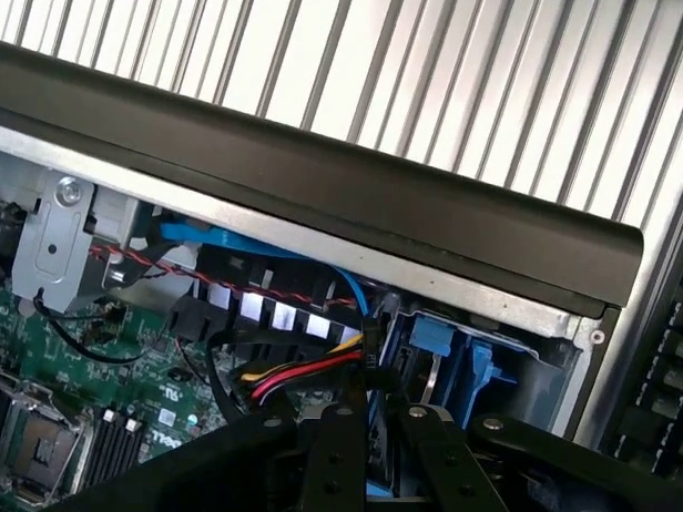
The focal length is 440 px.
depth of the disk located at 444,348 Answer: 17.5 cm or so.
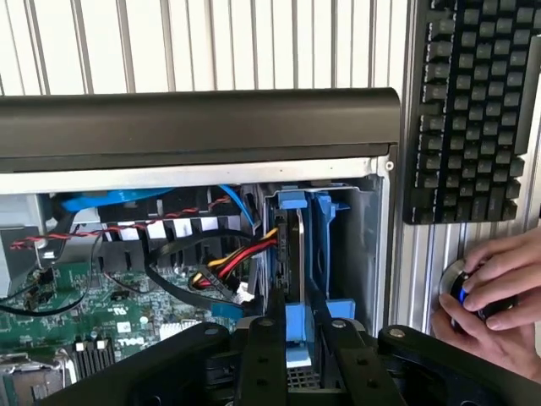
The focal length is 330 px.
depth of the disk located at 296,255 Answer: 21.4 cm or so.
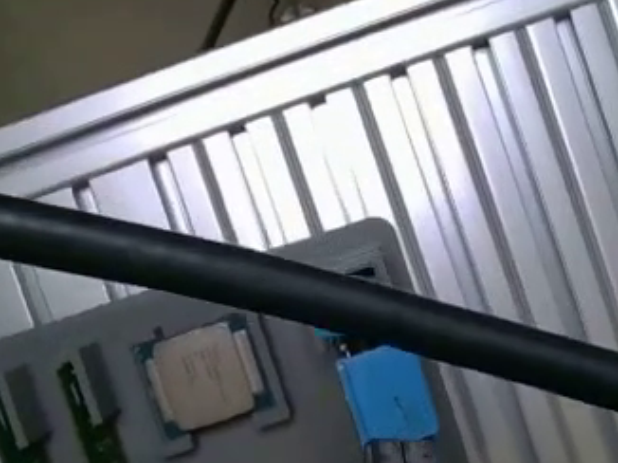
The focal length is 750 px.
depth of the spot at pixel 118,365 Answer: 34.6 cm or so.
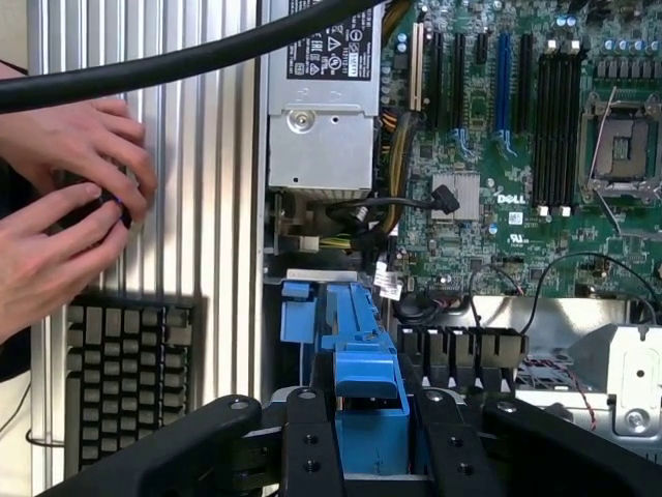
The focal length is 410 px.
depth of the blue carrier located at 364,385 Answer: 11.3 cm or so.
